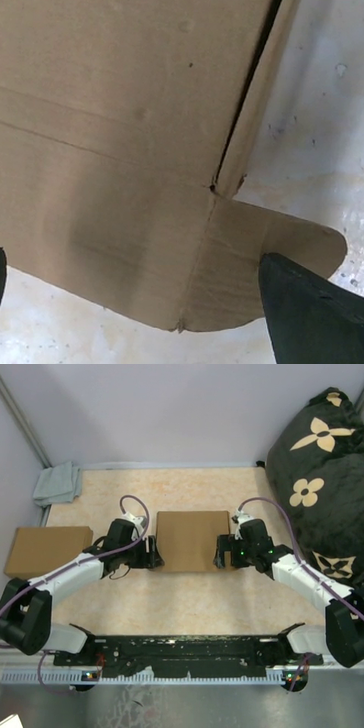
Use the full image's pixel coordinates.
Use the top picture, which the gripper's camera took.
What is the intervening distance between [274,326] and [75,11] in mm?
123

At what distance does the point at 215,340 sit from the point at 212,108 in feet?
0.432

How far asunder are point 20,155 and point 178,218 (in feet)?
0.215

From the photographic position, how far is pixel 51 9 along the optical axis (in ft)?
0.491

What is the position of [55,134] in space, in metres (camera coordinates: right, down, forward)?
(-0.047, -0.017, 0.156)

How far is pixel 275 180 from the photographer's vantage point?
204mm

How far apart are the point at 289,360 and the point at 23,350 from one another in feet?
0.620

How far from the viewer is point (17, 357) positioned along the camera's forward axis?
253 mm

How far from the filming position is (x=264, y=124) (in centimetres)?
20.1

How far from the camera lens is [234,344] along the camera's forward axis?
219 millimetres

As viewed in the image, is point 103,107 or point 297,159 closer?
point 103,107

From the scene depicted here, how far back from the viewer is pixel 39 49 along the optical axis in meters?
0.152

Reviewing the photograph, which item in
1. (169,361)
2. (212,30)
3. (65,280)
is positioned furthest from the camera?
(169,361)

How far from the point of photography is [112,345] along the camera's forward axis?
23.6 centimetres

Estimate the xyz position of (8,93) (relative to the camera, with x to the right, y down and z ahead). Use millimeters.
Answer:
(-65, -33, 158)

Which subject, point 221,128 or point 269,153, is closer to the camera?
point 221,128

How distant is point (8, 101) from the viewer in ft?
0.518
